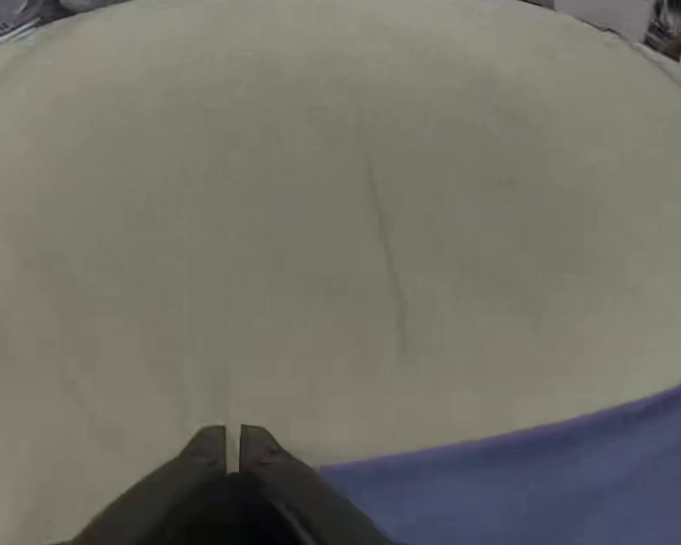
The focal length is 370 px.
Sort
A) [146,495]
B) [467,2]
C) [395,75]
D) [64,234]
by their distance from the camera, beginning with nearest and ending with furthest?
[146,495], [64,234], [395,75], [467,2]

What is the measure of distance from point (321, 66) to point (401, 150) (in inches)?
5.28

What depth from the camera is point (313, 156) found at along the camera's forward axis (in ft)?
0.70

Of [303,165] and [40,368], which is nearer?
[40,368]

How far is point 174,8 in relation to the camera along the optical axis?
0.45 meters

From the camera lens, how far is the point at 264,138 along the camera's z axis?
0.22 m

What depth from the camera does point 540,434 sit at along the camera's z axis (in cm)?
13.0

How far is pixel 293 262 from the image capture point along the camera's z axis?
0.17 metres

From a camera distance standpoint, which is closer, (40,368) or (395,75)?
(40,368)

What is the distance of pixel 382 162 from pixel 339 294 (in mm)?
96

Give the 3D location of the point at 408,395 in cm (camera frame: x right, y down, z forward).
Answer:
(2.7, 4.5, 13.7)

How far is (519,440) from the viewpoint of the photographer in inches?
5.08

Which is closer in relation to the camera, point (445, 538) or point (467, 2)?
point (445, 538)

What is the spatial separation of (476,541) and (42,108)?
452mm

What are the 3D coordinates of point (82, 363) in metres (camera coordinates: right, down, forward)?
(-0.105, 0.040, 0.125)

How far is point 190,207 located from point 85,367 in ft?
0.32

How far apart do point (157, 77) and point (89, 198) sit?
173mm

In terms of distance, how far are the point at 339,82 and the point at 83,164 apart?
0.21 metres

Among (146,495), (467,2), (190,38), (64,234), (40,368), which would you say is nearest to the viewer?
(146,495)

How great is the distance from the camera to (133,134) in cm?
22.4

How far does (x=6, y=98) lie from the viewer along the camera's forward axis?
28.6 cm

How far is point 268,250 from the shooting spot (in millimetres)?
169

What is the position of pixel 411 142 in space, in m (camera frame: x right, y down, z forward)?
(0.049, -0.081, 0.231)
